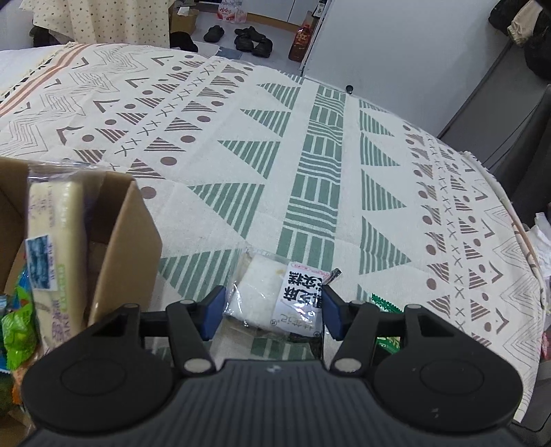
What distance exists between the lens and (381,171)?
0.332 meters

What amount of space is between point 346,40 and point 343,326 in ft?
4.696

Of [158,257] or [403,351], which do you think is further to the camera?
[158,257]

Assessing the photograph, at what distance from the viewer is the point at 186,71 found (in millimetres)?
370

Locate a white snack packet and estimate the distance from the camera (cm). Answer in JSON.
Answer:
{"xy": [261, 293], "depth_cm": 14.4}

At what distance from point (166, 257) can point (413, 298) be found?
0.816 ft

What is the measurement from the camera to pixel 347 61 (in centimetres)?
113.6

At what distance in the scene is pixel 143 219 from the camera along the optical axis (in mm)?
125

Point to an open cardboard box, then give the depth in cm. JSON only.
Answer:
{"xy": [131, 240], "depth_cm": 11.3}

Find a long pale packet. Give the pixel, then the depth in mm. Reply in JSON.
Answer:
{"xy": [55, 240], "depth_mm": 93}

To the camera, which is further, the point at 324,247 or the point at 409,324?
the point at 324,247

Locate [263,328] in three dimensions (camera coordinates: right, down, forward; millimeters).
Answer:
(-5, 56, 135)

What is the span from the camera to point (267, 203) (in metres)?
0.257

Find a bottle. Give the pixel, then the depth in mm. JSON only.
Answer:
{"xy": [303, 41], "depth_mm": 1339}

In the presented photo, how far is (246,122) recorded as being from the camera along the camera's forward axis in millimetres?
320

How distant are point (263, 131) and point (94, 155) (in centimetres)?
21.5

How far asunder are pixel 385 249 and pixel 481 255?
207 mm

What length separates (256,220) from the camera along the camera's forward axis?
242 mm

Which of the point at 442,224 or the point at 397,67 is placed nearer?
the point at 442,224

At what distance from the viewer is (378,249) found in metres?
0.260

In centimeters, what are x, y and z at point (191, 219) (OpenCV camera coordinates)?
(-7.3, -0.8, 22.4)
